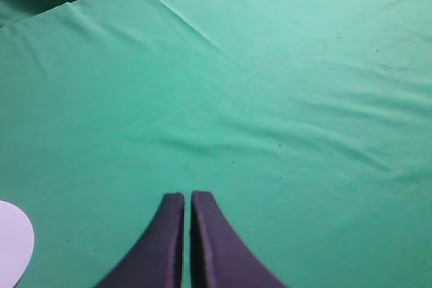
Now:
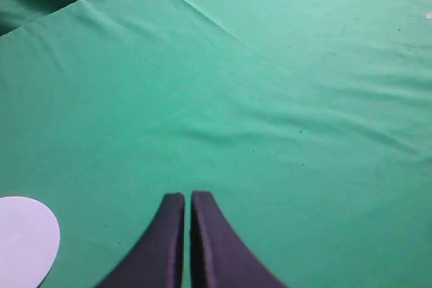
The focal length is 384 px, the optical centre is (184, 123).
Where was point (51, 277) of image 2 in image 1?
[23, 283]
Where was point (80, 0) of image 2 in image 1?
[67, 3]
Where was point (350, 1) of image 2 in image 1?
[332, 20]
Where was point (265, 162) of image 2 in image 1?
[245, 173]
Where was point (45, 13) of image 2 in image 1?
[31, 14]
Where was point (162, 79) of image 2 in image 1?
[146, 87]
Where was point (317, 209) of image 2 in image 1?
[293, 223]
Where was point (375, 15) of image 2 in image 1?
[355, 35]
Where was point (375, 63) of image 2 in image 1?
[353, 82]
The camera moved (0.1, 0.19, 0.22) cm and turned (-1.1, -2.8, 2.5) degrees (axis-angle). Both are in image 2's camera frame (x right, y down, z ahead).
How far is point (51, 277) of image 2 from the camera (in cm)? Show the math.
Same point in image 1: (23, 283)
Lens distortion: small
With the camera's turn undone = (23, 283) rotated by (1.1, 2.8, -2.5) degrees = (53, 278)
Disparity in x = 53 - 51 = 2 px, too small to triangulate
Estimated depth ≈ 31.5 cm
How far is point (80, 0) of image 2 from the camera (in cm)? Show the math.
Same point in image 1: (67, 3)
Lens distortion: small
With the camera's turn undone = (67, 3) rotated by (1.1, 2.8, -2.5) degrees = (81, 1)
Disparity in x = 81 - 80 = 1 px, too small to triangulate
Estimated depth ≈ 58.6 cm
